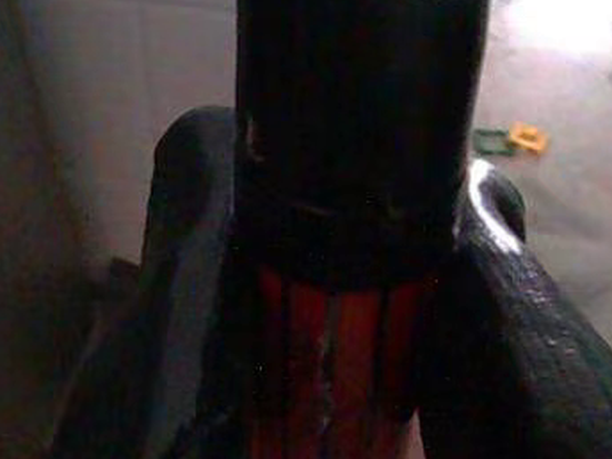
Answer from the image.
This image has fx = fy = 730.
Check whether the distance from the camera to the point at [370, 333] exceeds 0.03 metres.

yes

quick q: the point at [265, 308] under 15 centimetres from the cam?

yes

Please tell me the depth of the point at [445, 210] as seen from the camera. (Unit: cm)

7 centimetres

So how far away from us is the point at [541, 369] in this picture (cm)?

7 centimetres

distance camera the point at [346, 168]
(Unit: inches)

3 inches

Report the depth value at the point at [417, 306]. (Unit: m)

0.08 metres

